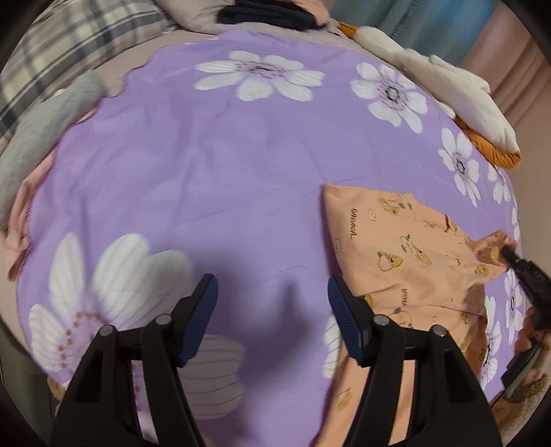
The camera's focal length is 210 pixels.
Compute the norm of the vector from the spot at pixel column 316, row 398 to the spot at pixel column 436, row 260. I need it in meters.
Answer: Around 0.220 m.
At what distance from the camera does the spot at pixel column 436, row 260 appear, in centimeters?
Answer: Around 21.7 cm.
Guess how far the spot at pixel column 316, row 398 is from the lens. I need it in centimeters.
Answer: Around 13.0 cm.
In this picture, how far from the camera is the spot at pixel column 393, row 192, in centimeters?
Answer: Around 26.5 cm.
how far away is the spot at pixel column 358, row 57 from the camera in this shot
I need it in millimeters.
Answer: Around 388 mm.
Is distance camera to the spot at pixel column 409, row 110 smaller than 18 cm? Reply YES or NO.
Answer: NO.
